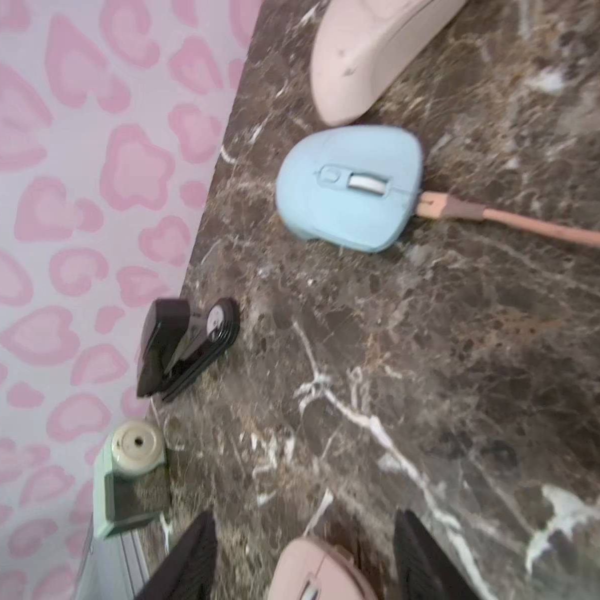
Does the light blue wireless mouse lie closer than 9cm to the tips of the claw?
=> No
